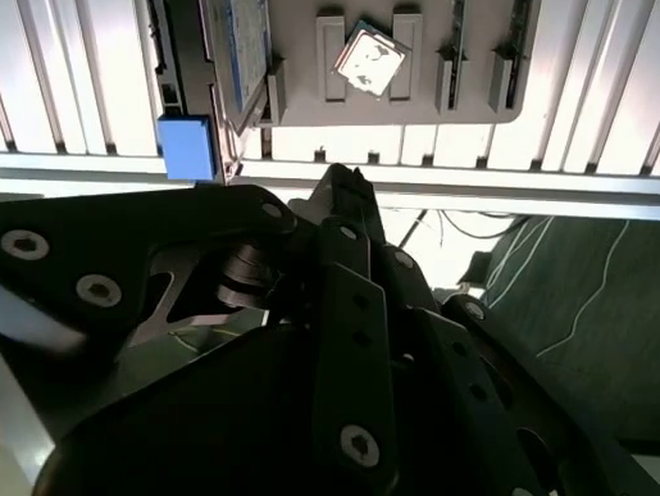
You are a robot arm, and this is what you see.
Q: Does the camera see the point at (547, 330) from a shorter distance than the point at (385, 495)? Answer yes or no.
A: No
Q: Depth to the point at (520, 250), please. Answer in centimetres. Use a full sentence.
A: Seen from the camera, the point at (520, 250) lies at a depth of 144.3 cm.
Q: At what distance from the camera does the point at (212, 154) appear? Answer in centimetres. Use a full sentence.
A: The distance between the camera and the point at (212, 154) comes out to 21.0 cm.
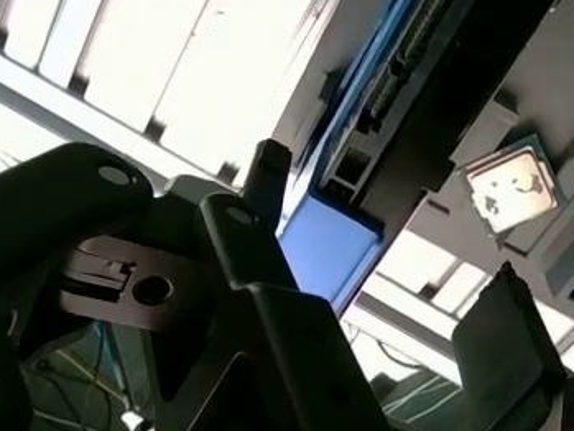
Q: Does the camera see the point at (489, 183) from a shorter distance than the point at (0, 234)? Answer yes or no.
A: No
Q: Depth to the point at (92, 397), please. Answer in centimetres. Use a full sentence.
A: Seen from the camera, the point at (92, 397) lies at a depth of 155.6 cm.
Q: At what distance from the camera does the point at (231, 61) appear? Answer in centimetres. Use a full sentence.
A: The distance between the camera and the point at (231, 61) comes out to 30.3 cm.
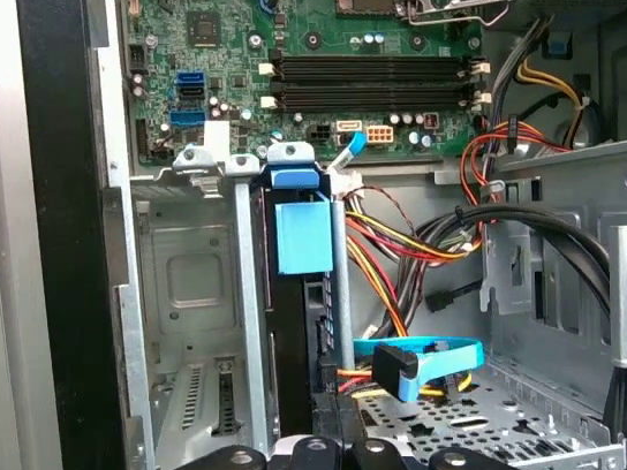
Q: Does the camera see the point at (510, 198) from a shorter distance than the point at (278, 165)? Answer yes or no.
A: No
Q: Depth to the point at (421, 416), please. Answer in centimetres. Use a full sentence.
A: Seen from the camera, the point at (421, 416) lies at a depth of 24.2 cm.
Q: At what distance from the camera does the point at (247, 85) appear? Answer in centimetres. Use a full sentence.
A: The distance between the camera and the point at (247, 85) comes out to 29.9 cm.
